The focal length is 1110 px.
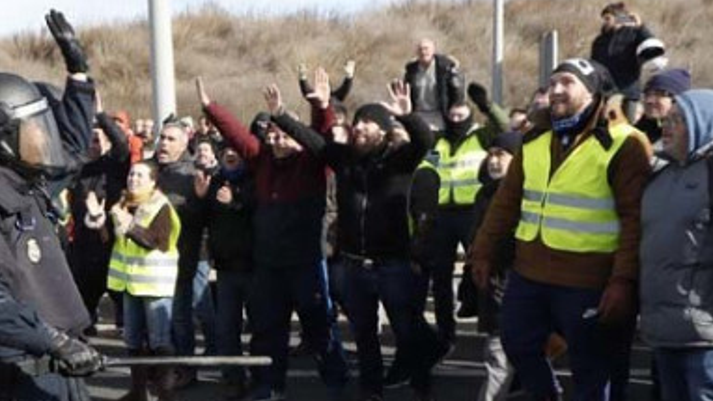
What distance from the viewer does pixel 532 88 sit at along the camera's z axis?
18727 millimetres

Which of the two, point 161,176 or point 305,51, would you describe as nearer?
point 161,176

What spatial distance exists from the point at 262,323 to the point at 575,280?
2.18m

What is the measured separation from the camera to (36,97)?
141 inches

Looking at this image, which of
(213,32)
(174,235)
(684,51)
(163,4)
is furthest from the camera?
(213,32)

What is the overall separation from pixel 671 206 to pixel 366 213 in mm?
1997

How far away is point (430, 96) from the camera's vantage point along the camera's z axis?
9.95 meters

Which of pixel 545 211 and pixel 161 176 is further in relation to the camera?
pixel 161 176

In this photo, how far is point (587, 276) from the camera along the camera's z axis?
16.0 ft

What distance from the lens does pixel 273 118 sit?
628 cm

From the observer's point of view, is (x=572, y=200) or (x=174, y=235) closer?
(x=572, y=200)

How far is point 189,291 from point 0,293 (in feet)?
12.8

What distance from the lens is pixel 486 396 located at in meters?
5.69

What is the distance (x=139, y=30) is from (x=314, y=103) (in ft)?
57.7

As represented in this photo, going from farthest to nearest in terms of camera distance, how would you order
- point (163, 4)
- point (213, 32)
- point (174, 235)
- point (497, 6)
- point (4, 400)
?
point (213, 32) > point (497, 6) > point (163, 4) > point (174, 235) > point (4, 400)

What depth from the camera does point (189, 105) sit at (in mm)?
19014

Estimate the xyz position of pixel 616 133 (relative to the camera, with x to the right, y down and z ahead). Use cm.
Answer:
(112, -29, 489)

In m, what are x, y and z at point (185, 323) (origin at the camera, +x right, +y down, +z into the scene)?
(-1.11, 0.80, 7.14)

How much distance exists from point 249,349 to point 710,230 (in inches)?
142

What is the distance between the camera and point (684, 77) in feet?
18.9

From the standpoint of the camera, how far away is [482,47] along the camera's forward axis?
21130 mm

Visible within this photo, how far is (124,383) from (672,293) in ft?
13.3

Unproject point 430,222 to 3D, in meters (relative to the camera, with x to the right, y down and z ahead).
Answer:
(0.43, 0.13, 6.65)
